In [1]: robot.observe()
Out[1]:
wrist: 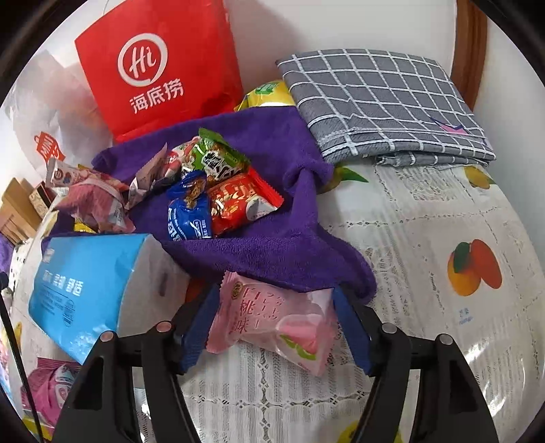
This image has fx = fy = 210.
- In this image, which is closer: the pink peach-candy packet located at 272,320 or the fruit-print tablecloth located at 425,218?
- the pink peach-candy packet
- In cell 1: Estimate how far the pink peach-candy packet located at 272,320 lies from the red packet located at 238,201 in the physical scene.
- 0.088 m or so.
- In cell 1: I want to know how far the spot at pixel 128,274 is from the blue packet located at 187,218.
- Around 0.063 m, point to point.
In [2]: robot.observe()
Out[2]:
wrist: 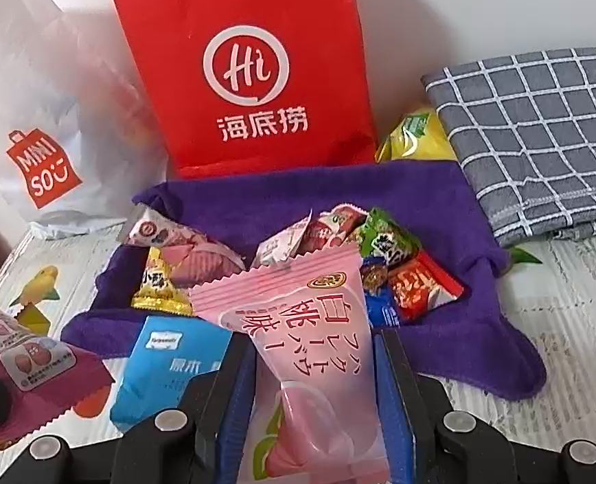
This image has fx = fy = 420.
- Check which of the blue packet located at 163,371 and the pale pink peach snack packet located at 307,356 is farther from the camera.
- The blue packet sits farther back.
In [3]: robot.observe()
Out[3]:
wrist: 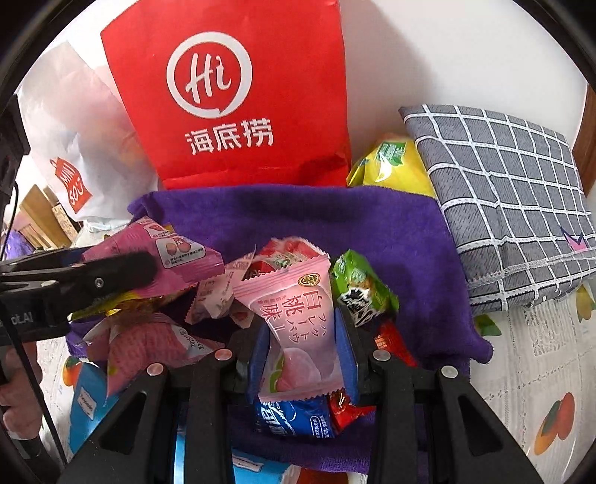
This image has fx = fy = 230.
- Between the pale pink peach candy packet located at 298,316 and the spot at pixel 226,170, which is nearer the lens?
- the pale pink peach candy packet located at 298,316
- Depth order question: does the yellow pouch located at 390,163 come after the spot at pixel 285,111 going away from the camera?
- yes
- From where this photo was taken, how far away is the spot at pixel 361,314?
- The spot at pixel 361,314 sits about 0.125 m away.
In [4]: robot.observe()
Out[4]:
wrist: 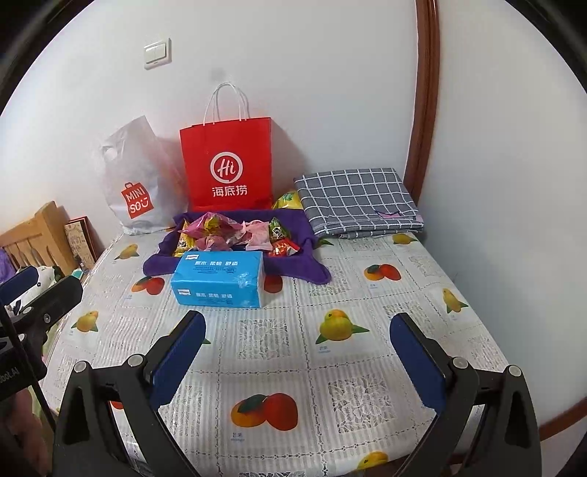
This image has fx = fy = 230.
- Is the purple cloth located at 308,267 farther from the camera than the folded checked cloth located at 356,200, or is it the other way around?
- It would be the folded checked cloth.
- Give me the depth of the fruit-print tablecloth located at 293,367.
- About 0.281 m.
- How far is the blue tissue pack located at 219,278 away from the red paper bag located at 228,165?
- That's roughly 0.317 m.
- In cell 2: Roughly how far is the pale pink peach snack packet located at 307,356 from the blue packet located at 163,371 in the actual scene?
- 0.178 m or so.
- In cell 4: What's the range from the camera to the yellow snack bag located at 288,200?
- It's 0.614 m away.
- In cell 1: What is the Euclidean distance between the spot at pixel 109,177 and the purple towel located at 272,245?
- About 0.231 m.
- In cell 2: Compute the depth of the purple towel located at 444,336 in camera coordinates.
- Roughly 0.260 m from the viewpoint.
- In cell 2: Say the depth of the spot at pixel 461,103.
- Maybe 0.418 m.
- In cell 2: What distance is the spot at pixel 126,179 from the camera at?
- Estimated at 0.462 m.
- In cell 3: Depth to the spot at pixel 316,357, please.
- Its depth is about 0.102 m.
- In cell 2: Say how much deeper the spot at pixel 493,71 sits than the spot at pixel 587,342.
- That's about 0.160 m.
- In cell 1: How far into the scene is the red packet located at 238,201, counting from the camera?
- Depth: 0.152 m.
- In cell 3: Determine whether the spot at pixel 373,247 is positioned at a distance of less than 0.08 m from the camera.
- no
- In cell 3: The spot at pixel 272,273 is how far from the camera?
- Its depth is about 0.122 m.
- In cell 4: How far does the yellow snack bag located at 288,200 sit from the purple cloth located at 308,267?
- About 0.261 m, straight-line.
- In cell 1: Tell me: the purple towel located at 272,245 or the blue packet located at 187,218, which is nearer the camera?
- The purple towel is closest.
